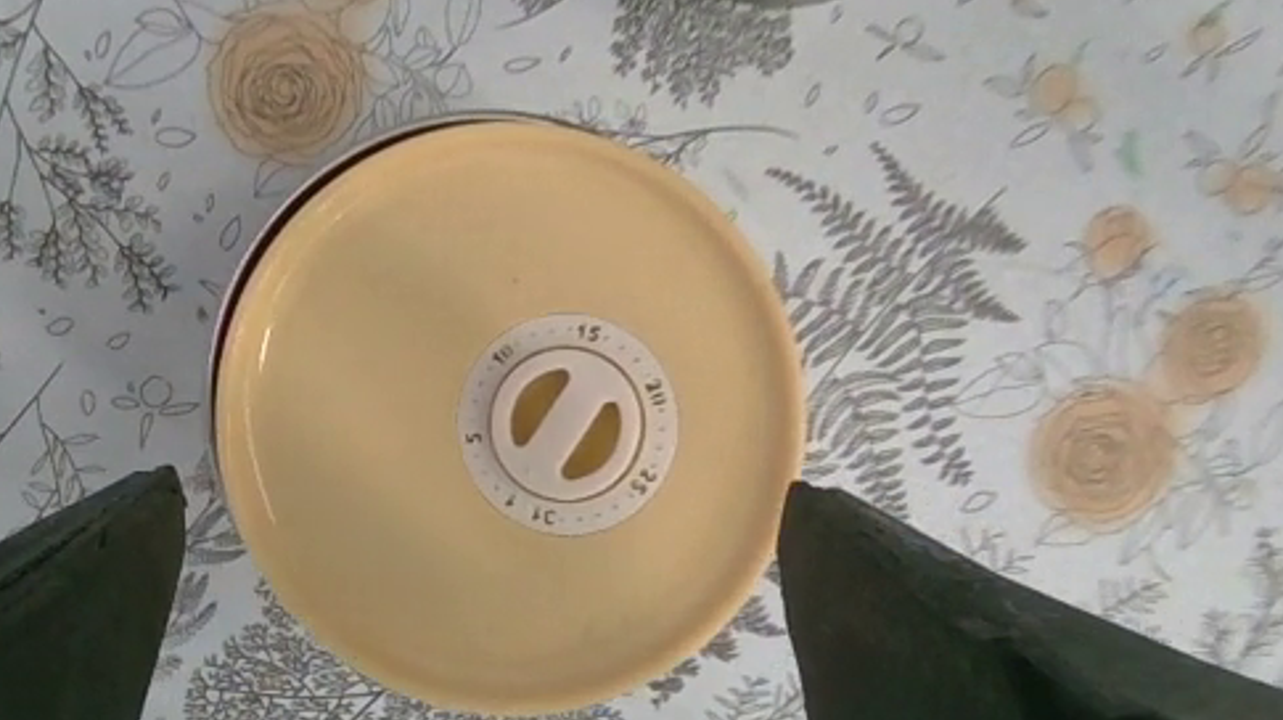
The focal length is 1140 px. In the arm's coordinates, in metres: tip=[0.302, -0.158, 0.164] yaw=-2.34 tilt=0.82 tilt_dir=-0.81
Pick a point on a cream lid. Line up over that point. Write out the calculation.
Cream lid: pixel (506, 414)
Where the gripper would land: (461, 445)
Error right in the picture ~ 0.009 m
Error up in the picture ~ 0.007 m
Picture right, in the arm's axes = (cos(yaw), sin(yaw)) = (cos(-2.34), sin(-2.34)) = (-0.696, -0.718)
Picture up, in the arm's axes = (-sin(yaw), cos(yaw)) = (0.718, -0.696)
Move = error right * picture right + error up * picture up = 0.009 * (-0.696, -0.718) + 0.007 * (0.718, -0.696) = (-0.001, -0.011) m
New position = tip + move = (0.302, -0.158) + (-0.001, -0.011) = (0.301, -0.169) m
Distance to move = sqrt((-0.001)**2 + (-0.011)**2) = 0.011 m
Lined up already (within 0.02 m)? 0.011 < 0.02, so yes
